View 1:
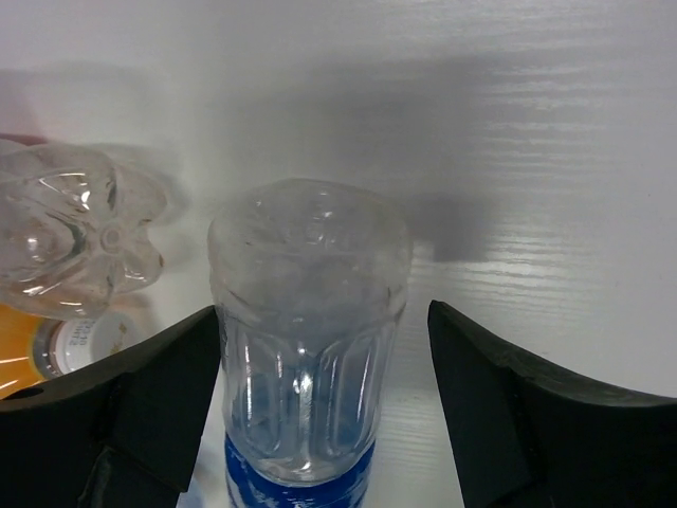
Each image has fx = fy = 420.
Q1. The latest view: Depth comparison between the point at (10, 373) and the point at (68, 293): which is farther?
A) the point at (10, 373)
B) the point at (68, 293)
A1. A

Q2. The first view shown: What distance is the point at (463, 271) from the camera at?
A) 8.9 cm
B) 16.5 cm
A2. B

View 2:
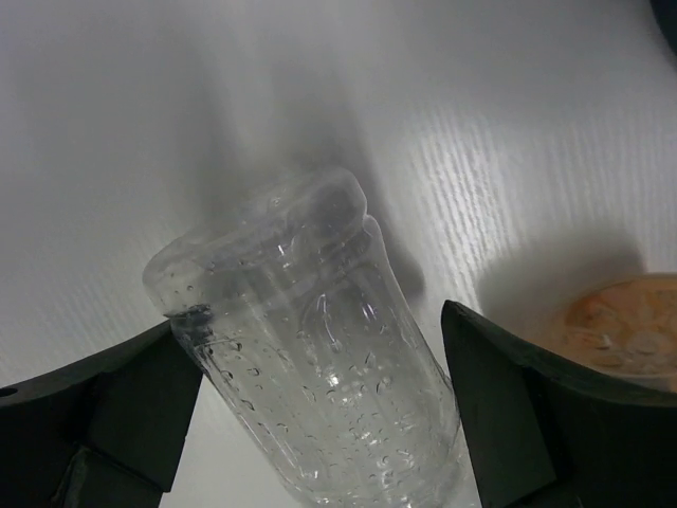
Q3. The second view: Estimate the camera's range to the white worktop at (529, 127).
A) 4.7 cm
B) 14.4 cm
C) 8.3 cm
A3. B

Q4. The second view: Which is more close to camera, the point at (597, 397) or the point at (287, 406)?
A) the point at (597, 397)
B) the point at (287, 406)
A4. A

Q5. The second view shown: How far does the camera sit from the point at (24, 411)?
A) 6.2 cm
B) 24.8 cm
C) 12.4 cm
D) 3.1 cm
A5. A

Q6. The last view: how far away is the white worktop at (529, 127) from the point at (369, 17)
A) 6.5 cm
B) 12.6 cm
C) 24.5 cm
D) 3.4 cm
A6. A

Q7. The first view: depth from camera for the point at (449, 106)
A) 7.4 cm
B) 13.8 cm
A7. B

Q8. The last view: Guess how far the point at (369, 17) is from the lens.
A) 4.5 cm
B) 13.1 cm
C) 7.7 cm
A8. B

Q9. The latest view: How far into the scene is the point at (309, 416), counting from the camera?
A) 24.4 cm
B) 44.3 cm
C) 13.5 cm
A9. C

